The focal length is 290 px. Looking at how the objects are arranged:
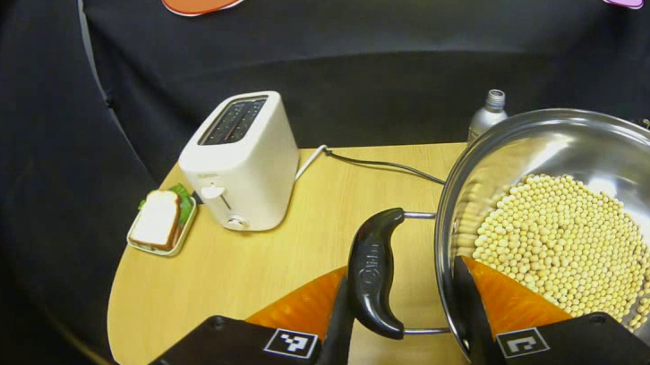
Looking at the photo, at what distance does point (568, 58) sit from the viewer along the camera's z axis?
0.410m

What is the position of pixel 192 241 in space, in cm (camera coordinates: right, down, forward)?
(-22.6, 11.5, 43.3)

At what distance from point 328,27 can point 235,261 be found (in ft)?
1.556

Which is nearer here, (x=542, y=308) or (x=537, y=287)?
(x=542, y=308)

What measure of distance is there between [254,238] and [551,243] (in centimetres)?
38.2

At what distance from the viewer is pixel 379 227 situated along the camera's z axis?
0.457 ft

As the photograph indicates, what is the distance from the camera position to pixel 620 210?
0.145 metres

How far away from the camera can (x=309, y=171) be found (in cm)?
51.7

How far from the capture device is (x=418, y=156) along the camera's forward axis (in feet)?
1.609

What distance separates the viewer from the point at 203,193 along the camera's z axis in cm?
34.9

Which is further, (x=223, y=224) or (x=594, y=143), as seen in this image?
(x=223, y=224)

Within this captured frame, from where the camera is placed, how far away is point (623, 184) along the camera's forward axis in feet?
0.484

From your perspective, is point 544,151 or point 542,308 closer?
point 542,308

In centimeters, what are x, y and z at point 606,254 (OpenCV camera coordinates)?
(20.2, 7.7, 13.2)

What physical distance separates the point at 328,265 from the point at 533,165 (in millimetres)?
285

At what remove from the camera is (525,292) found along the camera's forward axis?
0.091 meters

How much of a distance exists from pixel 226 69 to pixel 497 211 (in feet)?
1.865
